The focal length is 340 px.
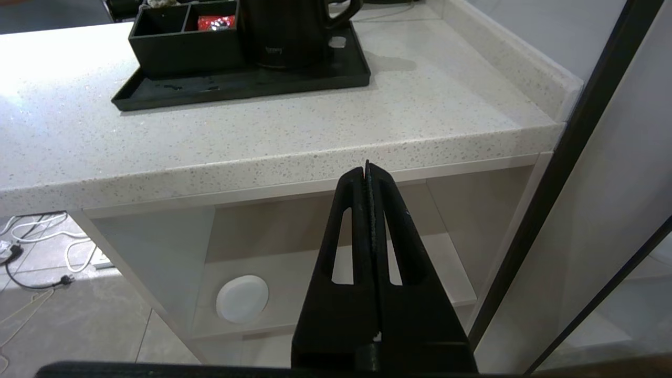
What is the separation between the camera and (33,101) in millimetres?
469

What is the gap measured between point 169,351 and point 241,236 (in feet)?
1.962

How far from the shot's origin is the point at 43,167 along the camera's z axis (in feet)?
1.195

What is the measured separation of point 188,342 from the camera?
0.623 metres

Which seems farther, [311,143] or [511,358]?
[511,358]

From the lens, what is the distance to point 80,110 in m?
0.443

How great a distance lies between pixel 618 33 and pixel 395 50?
0.956 feet

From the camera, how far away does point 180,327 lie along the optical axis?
589 mm

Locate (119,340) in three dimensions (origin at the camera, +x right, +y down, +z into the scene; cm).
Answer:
(-72.5, 47.8, 111.9)

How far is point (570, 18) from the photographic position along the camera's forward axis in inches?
14.01

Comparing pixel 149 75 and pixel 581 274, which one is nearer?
pixel 581 274

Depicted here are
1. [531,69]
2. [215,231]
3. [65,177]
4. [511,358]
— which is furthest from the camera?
[215,231]

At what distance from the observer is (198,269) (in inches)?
27.23

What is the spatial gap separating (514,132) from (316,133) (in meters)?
0.213

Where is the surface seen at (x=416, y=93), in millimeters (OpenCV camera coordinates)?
(99, -128, 428)

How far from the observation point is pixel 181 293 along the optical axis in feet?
2.001

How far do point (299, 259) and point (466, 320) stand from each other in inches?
14.91

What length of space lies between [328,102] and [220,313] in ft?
1.514

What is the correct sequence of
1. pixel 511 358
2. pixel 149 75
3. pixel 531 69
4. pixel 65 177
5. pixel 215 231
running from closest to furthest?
1. pixel 65 177
2. pixel 531 69
3. pixel 149 75
4. pixel 511 358
5. pixel 215 231

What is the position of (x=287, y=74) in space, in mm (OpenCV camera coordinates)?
(-72, -171, 477)

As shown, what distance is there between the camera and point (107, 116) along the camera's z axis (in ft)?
1.406

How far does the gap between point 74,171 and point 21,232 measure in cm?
159.2

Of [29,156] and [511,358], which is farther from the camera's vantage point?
[511,358]
